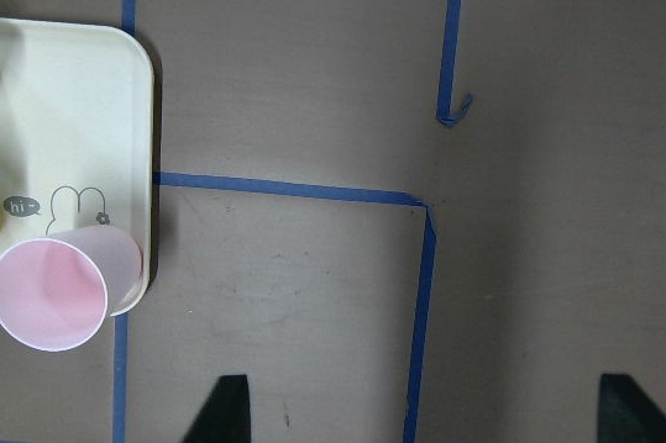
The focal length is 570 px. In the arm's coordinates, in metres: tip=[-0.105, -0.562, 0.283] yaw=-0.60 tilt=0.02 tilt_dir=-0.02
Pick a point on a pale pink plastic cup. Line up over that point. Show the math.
Pale pink plastic cup: at (56, 285)
Where the gripper would land: (398, 215)
Offset right in the image ~ -0.257 m
Offset up in the image ~ -0.042 m
Image right, in the arm's axes = (cos(yaw), sin(yaw)) = (cos(-0.60), sin(-0.60)) = (0.825, -0.565)
Image up, in the arm's axes = (-sin(yaw), cos(yaw)) = (0.565, 0.825)
Move = offset right * image right + offset up * image up = -0.257 * (0.825, -0.565) + (-0.042) * (0.565, 0.825) = (-0.236, 0.111) m
New position = tip + move = (-0.105, -0.562) + (-0.236, 0.111) = (-0.341, -0.451) m
Length of the move = sqrt((-0.236)**2 + 0.111**2) = 0.261 m
Lined up before the move (within 0.02 m)? 0.261 >= 0.02, so no
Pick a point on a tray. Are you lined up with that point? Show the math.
Tray: at (69, 104)
Where the gripper would land: (398, 215)
Offset right in the image ~ -0.247 m
Offset up in the image ~ 0.092 m
Image right, in the arm's axes = (cos(yaw), sin(yaw)) = (cos(-0.60), sin(-0.60)) = (0.825, -0.565)
Image up, in the arm's axes = (-sin(yaw), cos(yaw)) = (0.565, 0.825)
Move = offset right * image right + offset up * image up = -0.247 * (0.825, -0.565) + 0.092 * (0.565, 0.825) = (-0.152, 0.215) m
New position = tip + move = (-0.105, -0.562) + (-0.152, 0.215) = (-0.257, -0.347) m
Length of the move = sqrt((-0.152)**2 + 0.215**2) = 0.263 m
Lined up (within 0.02 m)? 0.263 >= 0.02, so no
